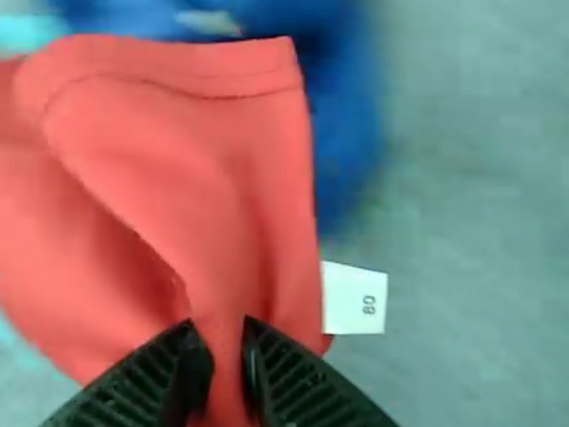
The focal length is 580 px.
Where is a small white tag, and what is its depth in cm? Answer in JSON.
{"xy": [353, 291], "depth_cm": 26.8}
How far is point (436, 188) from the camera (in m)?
0.26
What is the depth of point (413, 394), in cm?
27.0
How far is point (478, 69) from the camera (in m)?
0.26
